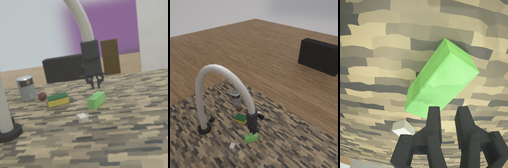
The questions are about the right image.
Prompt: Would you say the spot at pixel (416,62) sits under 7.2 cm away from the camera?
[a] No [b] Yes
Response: a

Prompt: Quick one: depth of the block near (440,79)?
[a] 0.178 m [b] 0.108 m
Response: b

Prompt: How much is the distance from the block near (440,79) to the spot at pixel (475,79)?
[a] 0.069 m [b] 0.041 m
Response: a

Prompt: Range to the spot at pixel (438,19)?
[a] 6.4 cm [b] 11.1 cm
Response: b

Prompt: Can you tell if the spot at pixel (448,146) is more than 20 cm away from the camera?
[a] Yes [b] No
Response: a

